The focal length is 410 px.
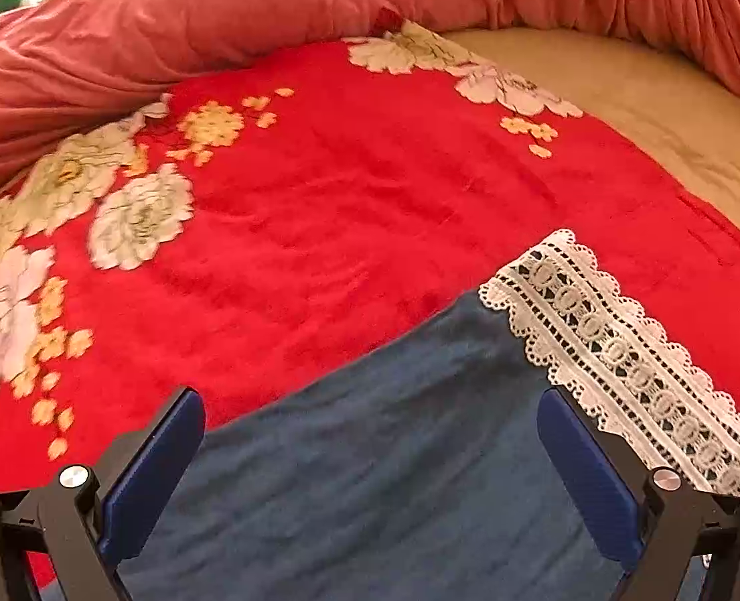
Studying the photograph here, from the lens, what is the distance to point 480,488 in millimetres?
168

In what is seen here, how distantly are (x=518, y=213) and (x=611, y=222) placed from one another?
6.6 centimetres

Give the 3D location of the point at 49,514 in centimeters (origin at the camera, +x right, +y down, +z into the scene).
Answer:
(-6.0, 4.2, 5.2)

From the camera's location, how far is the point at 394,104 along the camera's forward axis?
34.3cm

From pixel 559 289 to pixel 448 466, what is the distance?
0.106 m

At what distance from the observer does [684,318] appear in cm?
19.2

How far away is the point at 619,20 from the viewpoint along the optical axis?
408mm

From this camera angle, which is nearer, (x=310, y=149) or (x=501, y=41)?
(x=310, y=149)

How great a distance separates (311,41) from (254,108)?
0.141 m

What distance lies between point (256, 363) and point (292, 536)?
99mm

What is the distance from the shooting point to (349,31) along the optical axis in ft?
1.392

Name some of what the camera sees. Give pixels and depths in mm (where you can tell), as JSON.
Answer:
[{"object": "white lace hem", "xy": [624, 355]}, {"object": "red floral blanket", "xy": [336, 201], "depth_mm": 292}, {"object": "beige sheet", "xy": [736, 166]}]

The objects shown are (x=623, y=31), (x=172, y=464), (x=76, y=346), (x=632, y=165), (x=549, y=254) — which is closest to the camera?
(x=172, y=464)

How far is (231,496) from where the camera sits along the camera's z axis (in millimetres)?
174

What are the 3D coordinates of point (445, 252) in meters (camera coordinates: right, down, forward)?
(0.046, -0.029, 0.251)

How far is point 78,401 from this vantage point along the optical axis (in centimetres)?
21.6

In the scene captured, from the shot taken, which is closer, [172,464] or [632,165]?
[172,464]

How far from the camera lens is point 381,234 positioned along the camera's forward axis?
26.8 centimetres
